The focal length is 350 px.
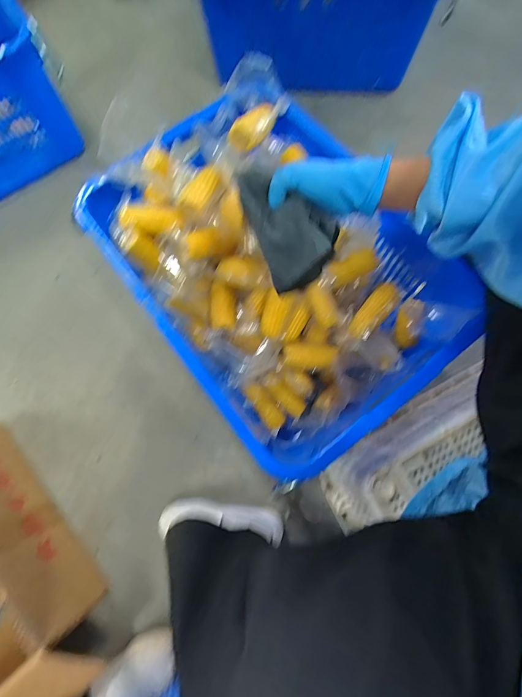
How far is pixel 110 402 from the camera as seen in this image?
782 mm

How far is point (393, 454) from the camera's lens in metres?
0.53

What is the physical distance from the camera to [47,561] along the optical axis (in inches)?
24.06

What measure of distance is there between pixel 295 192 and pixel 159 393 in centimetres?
53.8

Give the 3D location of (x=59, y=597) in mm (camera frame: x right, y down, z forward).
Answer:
(-338, 417, 579)

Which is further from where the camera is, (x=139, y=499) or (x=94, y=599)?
(x=139, y=499)

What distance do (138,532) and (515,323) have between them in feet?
2.51

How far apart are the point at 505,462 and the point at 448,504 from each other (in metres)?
0.12

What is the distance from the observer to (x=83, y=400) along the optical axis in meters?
0.79

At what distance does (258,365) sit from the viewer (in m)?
0.71

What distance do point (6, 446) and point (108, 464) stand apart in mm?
218

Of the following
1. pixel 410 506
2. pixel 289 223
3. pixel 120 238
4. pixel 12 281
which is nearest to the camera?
pixel 289 223

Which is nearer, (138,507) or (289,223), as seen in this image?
(289,223)

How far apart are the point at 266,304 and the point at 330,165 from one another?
0.29m

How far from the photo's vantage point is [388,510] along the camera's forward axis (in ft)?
1.68

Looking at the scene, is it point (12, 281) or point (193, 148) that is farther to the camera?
point (12, 281)

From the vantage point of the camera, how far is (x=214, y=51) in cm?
97.8

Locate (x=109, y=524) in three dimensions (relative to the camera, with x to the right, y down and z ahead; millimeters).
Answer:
(-319, 370, 728)

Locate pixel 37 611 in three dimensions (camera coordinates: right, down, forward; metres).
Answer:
(-0.343, 0.404, 0.532)

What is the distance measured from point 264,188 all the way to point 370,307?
13.32 inches

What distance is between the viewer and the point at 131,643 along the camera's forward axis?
649 mm

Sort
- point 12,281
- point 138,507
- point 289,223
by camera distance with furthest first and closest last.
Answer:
point 12,281 > point 138,507 > point 289,223

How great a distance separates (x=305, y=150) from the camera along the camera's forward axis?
0.64 m
